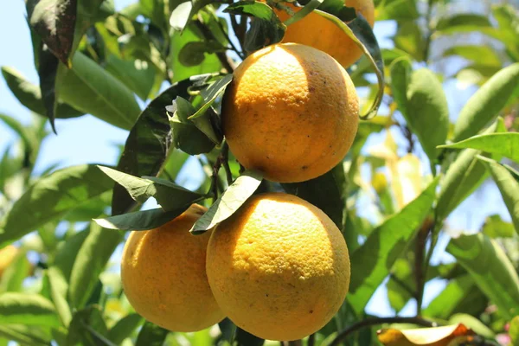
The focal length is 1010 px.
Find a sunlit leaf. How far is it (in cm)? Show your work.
Pixel: (385, 247)
Opposite edges: (349, 301), (437, 178)
Size in the image = sqrt((437 - 349)**2 + (301 - 178)**2) = 151 px
Actual size ~ 9.7 cm
Depth = focal length * actual size / size in the image = 1010 * 9.7 / 151 = 64.9 cm
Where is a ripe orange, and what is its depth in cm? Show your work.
Pixel: (278, 267)
Opposite edges: (245, 203), (314, 331)
Size in the image = sqrt((314 - 245)**2 + (331 - 203)**2) = 145 px
Actual size ~ 7.1 cm
Depth = focal length * actual size / size in the image = 1010 * 7.1 / 145 = 49.5 cm
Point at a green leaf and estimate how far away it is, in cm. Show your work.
Pixel: (148, 143)
Opposite edges: (113, 214), (182, 80)
Size in the image = sqrt((182 - 113)**2 + (214 - 80)**2) = 151 px
Actual size ~ 8.7 cm
Depth = focal length * actual size / size in the image = 1010 * 8.7 / 151 = 58.2 cm
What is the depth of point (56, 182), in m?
0.669
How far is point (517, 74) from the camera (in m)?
0.693
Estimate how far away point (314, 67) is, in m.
0.524
